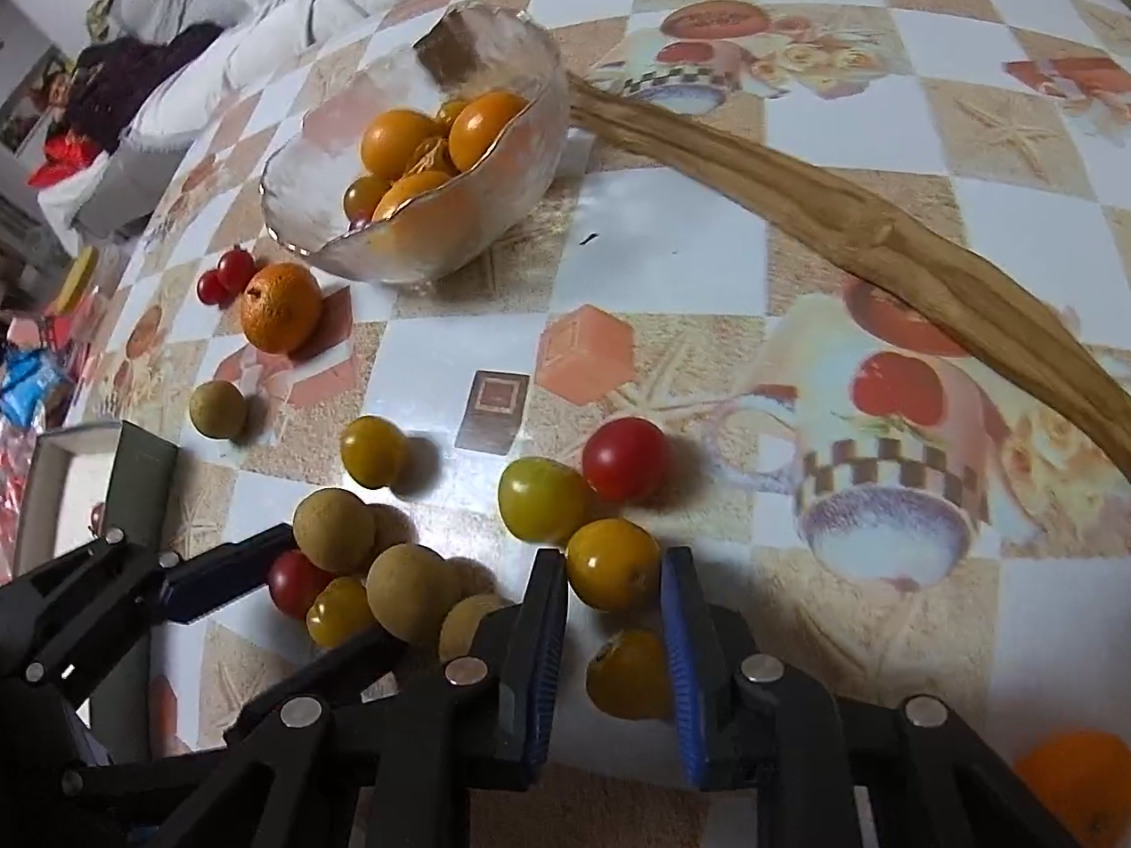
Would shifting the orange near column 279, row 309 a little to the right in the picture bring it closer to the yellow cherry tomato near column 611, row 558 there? yes
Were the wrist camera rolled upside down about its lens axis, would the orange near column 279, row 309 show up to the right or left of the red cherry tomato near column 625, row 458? right
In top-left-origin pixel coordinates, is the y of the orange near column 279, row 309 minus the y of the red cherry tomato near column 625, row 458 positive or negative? negative
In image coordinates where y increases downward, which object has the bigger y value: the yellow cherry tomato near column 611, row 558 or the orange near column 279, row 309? the yellow cherry tomato
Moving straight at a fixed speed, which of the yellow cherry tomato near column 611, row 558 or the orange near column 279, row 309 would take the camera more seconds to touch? the orange
